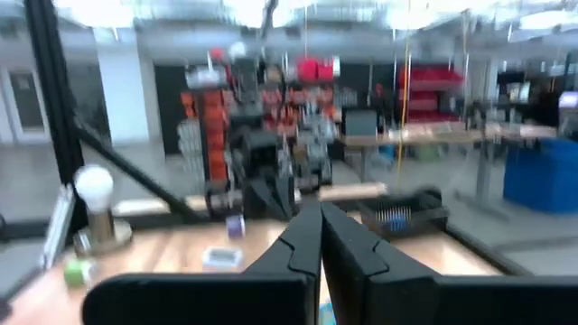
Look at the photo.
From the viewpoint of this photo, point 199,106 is 248.9 cm away.
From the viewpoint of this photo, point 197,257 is 51.7 cm away.
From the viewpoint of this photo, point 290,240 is 7.3 cm away.
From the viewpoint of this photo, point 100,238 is 53.8 cm away.
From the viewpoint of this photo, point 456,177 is 351.6 cm away.
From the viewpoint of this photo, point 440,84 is 468.1 cm away.
